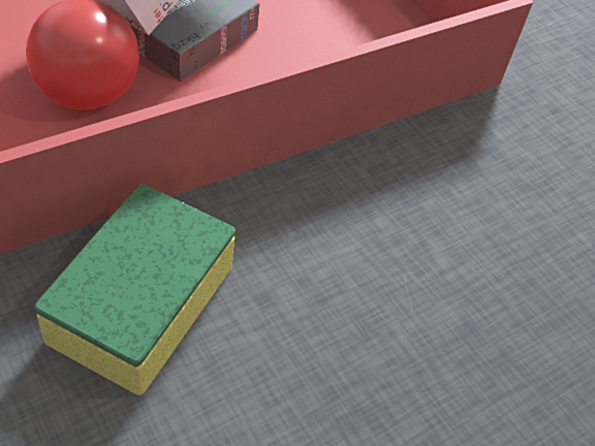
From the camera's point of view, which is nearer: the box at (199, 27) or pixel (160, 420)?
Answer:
It looks like pixel (160, 420) is nearer.
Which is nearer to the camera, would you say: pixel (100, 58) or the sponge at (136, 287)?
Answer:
The sponge at (136, 287) is the nearer one.
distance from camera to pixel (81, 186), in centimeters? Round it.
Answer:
It's about 46 cm away.
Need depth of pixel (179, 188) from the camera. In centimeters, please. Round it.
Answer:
The depth is 51 cm.
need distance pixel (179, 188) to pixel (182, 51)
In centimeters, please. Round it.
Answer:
Somewhere around 11 cm.
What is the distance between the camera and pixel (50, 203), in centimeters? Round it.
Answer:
Its depth is about 46 cm.
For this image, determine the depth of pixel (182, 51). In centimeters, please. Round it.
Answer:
The camera is 56 cm from pixel (182, 51).
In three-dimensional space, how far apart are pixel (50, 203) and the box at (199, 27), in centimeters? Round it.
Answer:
Around 19 cm.
